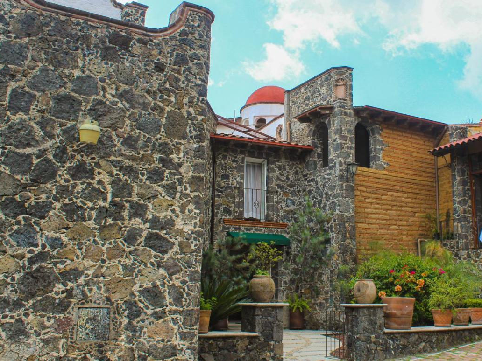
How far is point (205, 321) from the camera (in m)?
9.242
